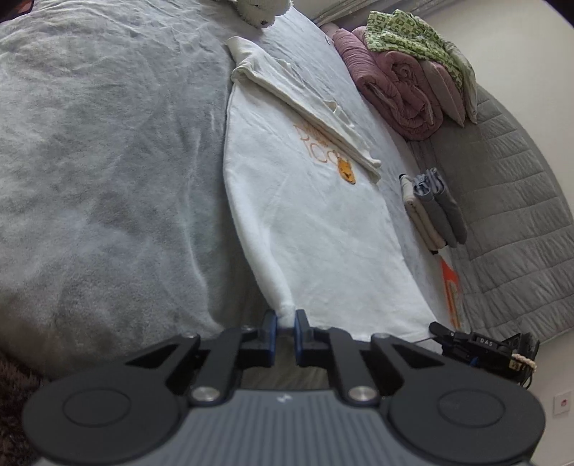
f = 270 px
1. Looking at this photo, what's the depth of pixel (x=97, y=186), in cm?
13.1 cm.
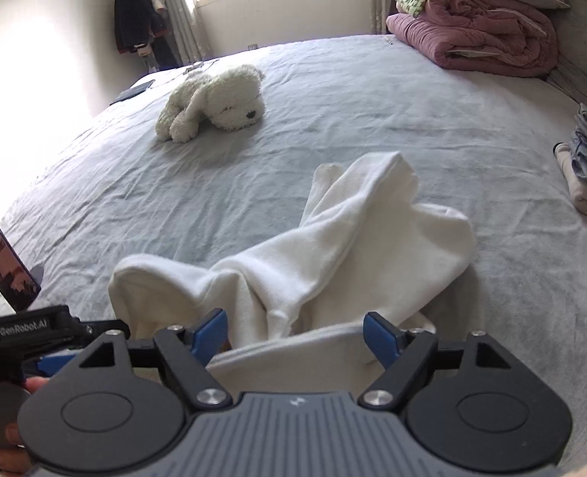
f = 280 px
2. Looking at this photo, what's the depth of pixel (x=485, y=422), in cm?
3.9 cm.
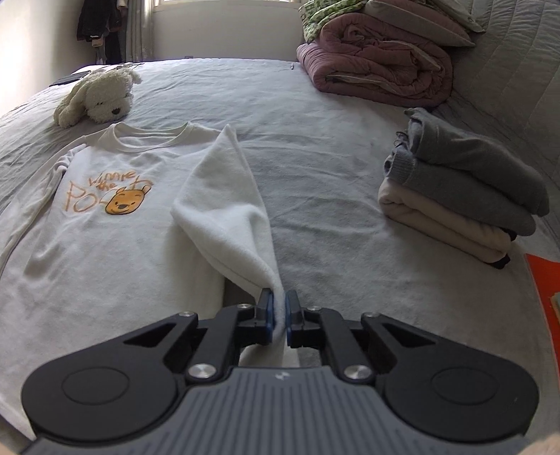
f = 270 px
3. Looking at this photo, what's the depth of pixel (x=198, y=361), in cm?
5.9 cm.
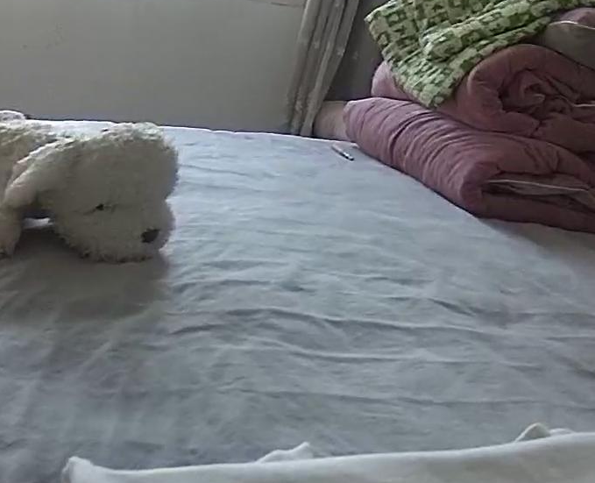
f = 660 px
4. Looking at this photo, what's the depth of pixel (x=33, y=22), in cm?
228.7 cm.
